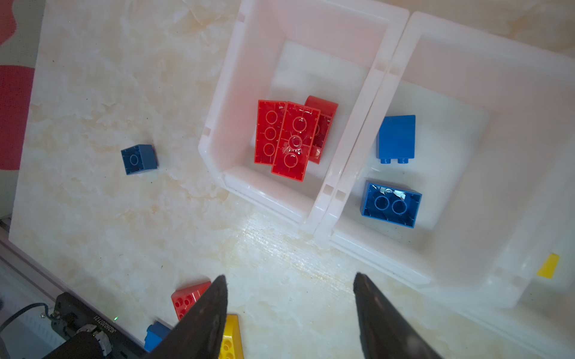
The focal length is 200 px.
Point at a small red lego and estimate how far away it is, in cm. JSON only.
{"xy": [302, 116], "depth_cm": 18.5}
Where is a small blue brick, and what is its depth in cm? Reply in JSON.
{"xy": [138, 156], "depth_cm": 26.3}
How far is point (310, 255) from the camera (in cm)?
24.3
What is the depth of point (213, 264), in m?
0.276
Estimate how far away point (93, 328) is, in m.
0.323
